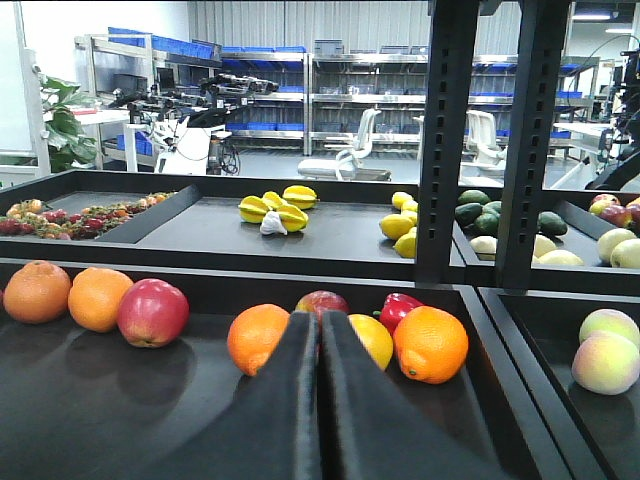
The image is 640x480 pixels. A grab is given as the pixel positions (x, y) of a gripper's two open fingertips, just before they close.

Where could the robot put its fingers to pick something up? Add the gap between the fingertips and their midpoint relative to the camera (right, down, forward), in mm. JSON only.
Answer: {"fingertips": [[398, 319], [465, 332]], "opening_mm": 84, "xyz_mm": [146, 131, 635]}

